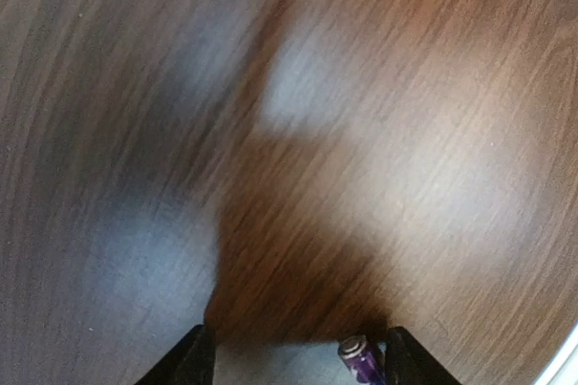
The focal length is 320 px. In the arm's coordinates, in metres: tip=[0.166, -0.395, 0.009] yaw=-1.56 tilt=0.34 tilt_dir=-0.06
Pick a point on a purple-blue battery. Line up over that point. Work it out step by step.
Purple-blue battery: pixel (358, 353)
Spot straight below the gripper: (298, 339)
Error right in the picture ~ 0.019 m
Error up in the picture ~ -0.002 m
Picture right, in the arm's axes = (cos(yaw), sin(yaw)) = (cos(-1.56), sin(-1.56)) = (0.011, -1.000)
Picture up, in the arm's axes = (-sin(yaw), cos(yaw)) = (1.000, 0.011)
Move = error right * picture right + error up * picture up = 0.019 * (0.011, -1.000) + (-0.002) * (1.000, 0.011) = (-0.002, -0.019) m
New position = tip + move = (0.166, -0.395) + (-0.002, -0.019) = (0.164, -0.414) m
Length of the move = sqrt((-0.002)**2 + (-0.019)**2) = 0.019 m
Already lined up (within 0.02 m)? 0.019 < 0.02, so yes
